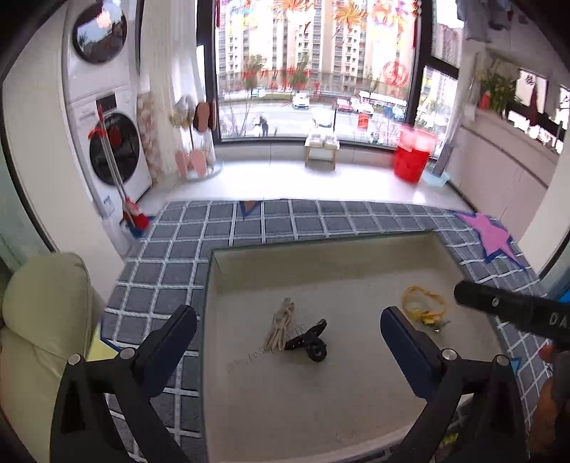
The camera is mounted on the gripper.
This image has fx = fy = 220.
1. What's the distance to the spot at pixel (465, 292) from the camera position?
Close to 4.6 in.
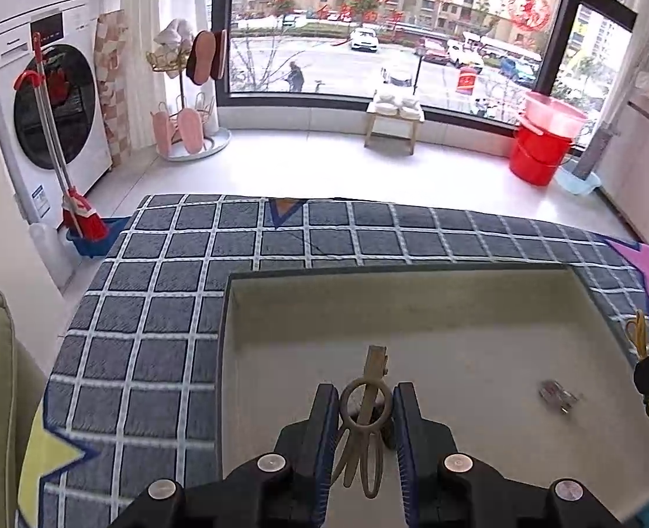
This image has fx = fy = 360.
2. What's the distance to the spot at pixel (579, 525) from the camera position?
Close to 1.7 in.
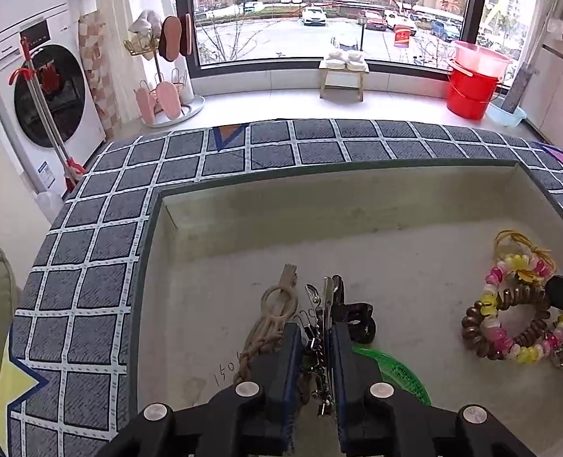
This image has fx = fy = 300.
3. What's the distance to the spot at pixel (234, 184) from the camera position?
Close to 7.4 in.
